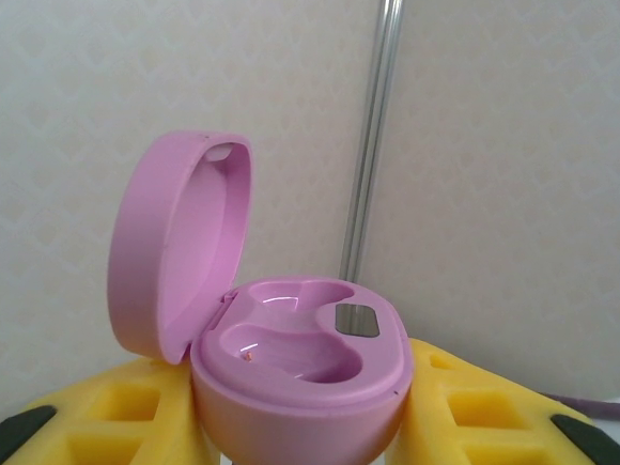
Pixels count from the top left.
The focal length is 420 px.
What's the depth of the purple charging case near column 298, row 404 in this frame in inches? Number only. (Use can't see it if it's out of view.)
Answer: 2.4
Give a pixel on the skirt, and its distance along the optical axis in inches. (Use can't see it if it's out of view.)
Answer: can't see it
